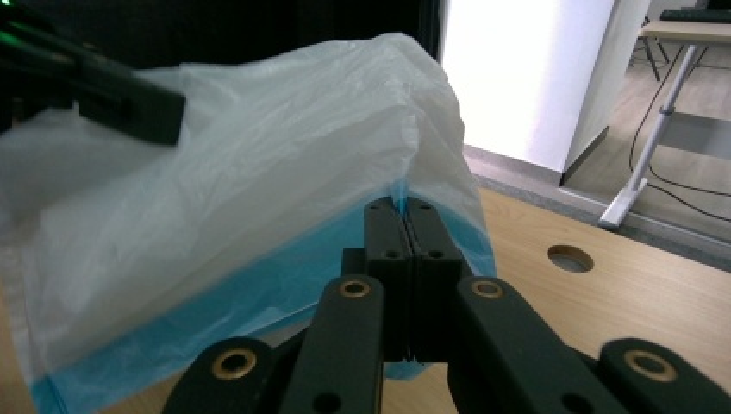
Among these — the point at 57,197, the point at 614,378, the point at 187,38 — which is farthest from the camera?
the point at 187,38

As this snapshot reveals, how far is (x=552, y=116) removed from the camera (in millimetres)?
1657

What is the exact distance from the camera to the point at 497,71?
171.9 centimetres

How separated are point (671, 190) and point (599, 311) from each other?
180.6 cm

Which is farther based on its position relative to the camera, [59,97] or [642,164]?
[642,164]

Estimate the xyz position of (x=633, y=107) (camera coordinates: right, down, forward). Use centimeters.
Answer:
(187.9, -68.9, 259.9)

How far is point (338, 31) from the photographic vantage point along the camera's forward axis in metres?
1.59

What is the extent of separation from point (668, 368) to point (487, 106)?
1.92m

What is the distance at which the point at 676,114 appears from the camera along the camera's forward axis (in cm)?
146.4

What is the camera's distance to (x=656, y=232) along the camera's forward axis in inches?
57.95

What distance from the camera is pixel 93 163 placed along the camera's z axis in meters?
0.17

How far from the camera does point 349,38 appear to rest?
1.58 m

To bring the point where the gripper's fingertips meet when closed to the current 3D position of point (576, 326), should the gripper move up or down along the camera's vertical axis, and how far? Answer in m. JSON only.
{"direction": "down", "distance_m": 0.108}

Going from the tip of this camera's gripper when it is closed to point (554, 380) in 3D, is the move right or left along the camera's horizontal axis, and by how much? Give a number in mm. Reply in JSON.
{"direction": "right", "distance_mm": 17}

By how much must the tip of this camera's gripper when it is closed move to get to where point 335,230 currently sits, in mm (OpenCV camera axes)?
(-20, 2, 28)

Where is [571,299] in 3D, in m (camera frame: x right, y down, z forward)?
(0.212, 0.095, 0.382)

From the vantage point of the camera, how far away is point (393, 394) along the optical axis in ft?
0.99

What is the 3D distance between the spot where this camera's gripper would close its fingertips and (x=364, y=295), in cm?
4.8

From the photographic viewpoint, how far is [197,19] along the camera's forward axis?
3.873ft

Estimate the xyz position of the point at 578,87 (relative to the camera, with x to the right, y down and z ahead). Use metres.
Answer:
(0.885, -0.494, 1.543)

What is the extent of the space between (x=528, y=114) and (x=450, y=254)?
6.047 feet

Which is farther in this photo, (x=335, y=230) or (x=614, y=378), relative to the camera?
(x=335, y=230)

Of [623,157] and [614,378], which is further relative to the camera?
[623,157]

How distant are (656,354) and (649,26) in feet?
5.09

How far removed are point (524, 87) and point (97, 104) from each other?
1.80 metres

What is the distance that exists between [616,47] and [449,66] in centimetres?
71.9

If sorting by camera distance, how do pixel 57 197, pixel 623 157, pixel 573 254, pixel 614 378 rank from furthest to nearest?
pixel 623 157, pixel 573 254, pixel 57 197, pixel 614 378
